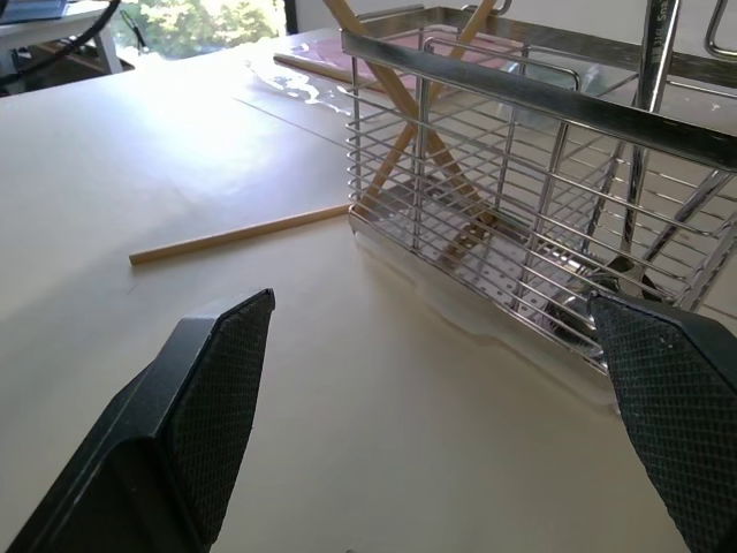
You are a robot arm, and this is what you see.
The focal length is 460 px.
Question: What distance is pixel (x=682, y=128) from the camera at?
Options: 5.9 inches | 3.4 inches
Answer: 5.9 inches

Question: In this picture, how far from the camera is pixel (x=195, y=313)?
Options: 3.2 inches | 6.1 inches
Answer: 3.2 inches

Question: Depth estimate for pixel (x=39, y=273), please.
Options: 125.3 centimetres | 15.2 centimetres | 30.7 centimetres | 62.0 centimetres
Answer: 30.7 centimetres

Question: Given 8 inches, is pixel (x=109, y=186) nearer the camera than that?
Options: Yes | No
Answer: No

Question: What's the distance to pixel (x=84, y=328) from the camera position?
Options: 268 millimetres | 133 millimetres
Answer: 268 millimetres

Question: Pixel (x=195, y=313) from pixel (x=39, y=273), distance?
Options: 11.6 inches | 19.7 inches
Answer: 11.6 inches

